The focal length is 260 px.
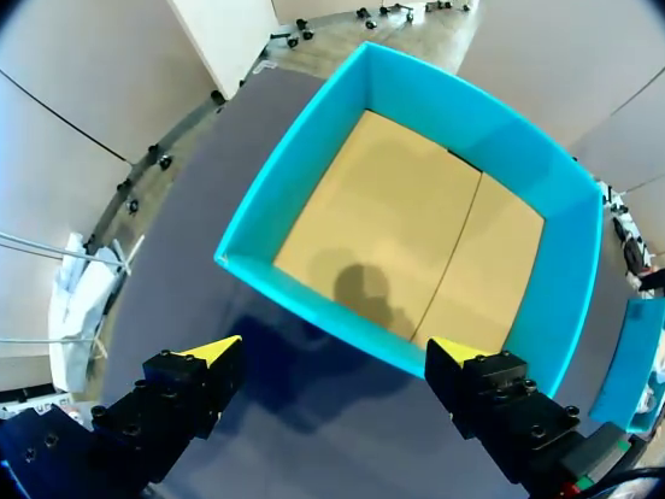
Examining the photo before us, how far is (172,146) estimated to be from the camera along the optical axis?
1.239 m

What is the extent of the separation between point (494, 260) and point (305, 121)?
1.029ft

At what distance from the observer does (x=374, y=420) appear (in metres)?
0.300

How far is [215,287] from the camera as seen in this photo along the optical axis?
1.114 ft

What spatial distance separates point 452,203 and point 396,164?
98 millimetres

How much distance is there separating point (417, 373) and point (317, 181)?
26.8 cm

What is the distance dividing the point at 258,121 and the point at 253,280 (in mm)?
305

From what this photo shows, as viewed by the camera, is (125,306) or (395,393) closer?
(395,393)

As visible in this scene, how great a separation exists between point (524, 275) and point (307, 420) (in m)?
0.390

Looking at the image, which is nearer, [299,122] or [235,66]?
[299,122]

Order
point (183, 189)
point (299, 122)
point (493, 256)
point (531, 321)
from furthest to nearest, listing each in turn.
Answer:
point (183, 189), point (493, 256), point (531, 321), point (299, 122)

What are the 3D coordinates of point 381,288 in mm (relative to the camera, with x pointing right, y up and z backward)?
(63, -51, -324)

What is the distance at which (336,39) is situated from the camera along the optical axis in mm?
1373

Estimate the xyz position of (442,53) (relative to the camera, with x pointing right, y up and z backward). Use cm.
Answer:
(79.6, 141.8, -131.3)

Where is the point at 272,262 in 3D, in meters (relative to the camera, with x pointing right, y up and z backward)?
(-0.080, -0.017, -0.334)

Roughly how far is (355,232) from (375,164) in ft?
0.339

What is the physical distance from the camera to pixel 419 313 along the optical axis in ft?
1.038

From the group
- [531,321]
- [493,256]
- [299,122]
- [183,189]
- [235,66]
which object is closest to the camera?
[299,122]

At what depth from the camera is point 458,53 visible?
1.317 m

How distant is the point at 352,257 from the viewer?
0.332 metres

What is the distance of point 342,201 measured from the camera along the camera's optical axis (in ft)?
1.124

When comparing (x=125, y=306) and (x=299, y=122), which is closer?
(x=299, y=122)

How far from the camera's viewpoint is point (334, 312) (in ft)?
0.797
